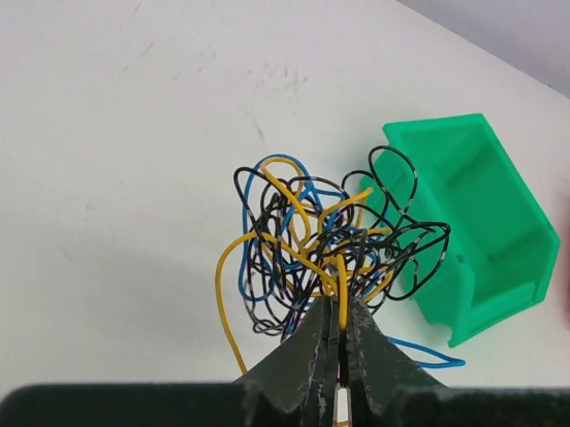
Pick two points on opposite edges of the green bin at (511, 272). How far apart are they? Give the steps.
Physical span ≈ 18.4 cm
Opposite edges: (458, 117), (496, 322)
Span in pixels = √((496 − 458)² + (322 − 117)²) = 208 px
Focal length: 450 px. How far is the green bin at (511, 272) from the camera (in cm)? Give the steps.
Depth = focal length × physical span ÷ span in pixels = 450 × 18.4 ÷ 208 = 39.8 cm
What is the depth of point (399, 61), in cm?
54.2
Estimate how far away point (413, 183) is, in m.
0.347
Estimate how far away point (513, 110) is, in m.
0.599
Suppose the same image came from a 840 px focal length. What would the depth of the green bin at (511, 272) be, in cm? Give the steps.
Depth = focal length × physical span ÷ span in pixels = 840 × 18.4 ÷ 208 = 74.3 cm
